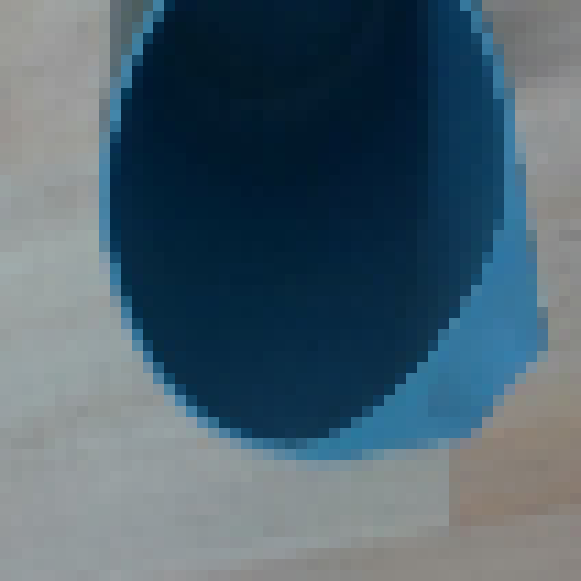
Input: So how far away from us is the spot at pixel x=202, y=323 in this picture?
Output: The spot at pixel x=202, y=323 sits about 27.9 centimetres away.
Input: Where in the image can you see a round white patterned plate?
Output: There isn't a round white patterned plate in this view.
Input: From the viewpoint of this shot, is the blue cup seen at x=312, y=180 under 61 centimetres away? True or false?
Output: True.
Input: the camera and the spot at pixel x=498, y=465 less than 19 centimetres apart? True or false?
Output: False.
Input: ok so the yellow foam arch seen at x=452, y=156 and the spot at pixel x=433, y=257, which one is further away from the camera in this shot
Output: I don't see a yellow foam arch.
